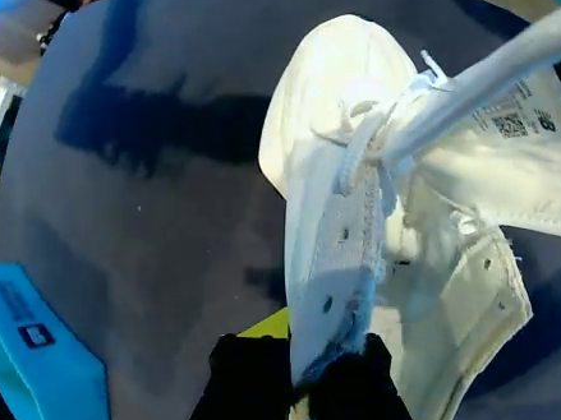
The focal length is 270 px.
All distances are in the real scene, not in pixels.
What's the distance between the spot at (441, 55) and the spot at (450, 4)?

4.0 inches

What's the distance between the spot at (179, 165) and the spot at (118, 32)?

13.4 inches

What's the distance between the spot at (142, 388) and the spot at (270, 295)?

9.5 inches

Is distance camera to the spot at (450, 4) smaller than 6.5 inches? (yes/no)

No

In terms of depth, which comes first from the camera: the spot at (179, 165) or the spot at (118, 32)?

The spot at (179, 165)

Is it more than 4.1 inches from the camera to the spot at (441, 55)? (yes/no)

Yes

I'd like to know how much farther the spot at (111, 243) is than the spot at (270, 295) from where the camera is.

2.2 inches

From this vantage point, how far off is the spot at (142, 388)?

10.5 inches

